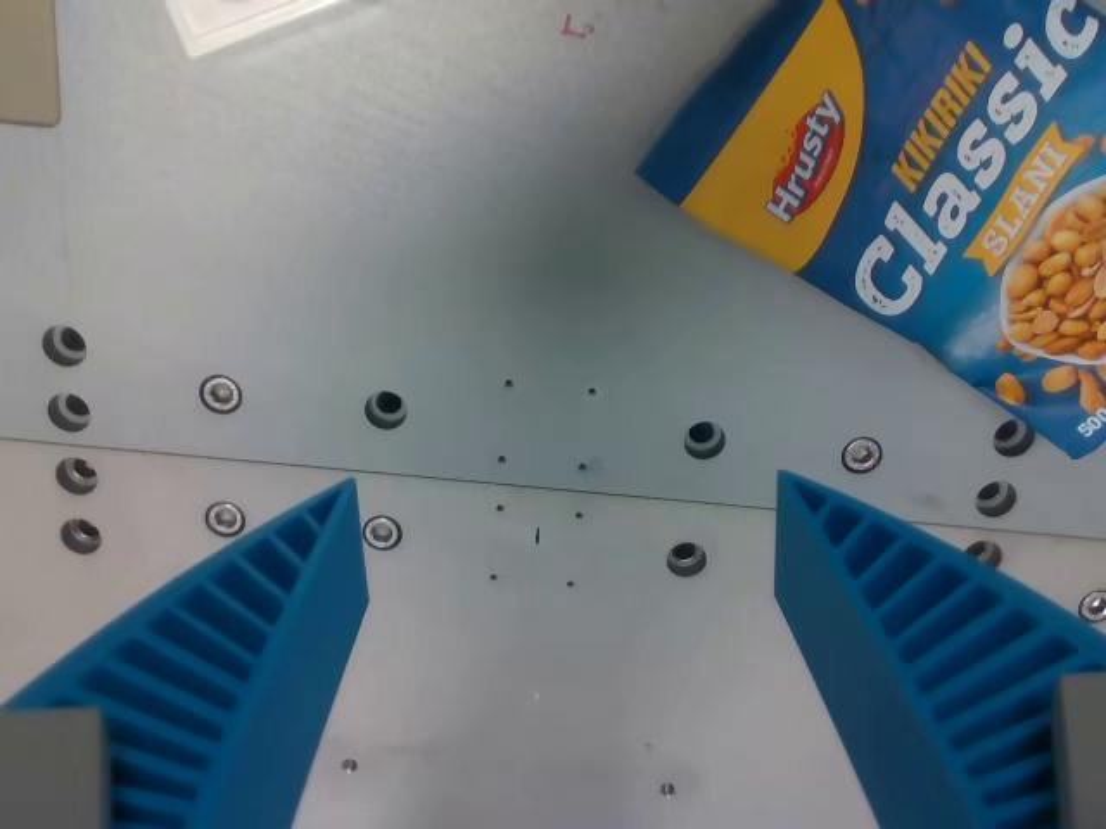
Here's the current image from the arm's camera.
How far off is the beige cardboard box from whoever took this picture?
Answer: ~40 cm
